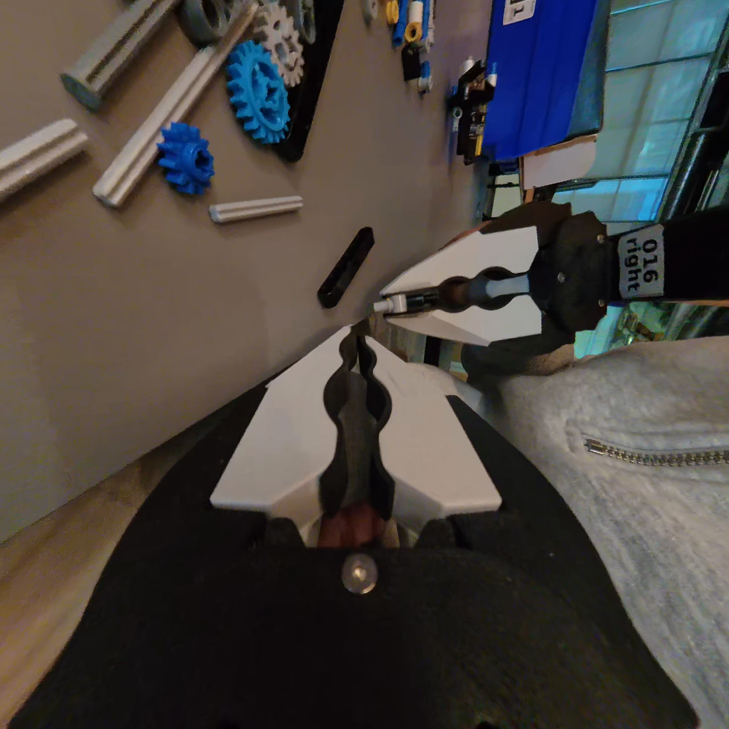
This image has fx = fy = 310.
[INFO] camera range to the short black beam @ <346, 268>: 14.7 centimeters
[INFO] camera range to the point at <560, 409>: 25.4 centimeters
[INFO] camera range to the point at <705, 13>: 400.7 centimeters
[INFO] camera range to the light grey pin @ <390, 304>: 15.4 centimeters
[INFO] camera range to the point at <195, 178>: 7.3 centimeters
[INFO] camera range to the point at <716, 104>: 378.6 centimeters
